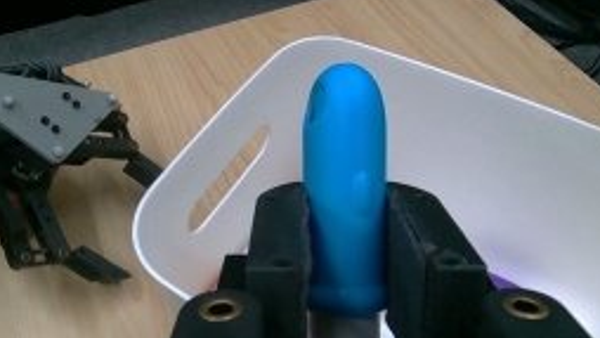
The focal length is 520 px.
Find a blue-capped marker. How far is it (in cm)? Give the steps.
Pixel: (346, 112)
Opposite edges: (305, 190), (383, 190)
Apparent size = 383 - 305 = 78 px
Real size: about 1.4 cm
Depth = focal length * real size / apparent size = 520 * 1.4 / 78 = 9.3 cm
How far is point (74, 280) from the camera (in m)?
0.36
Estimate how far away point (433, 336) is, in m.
0.07
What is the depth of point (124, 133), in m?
0.39
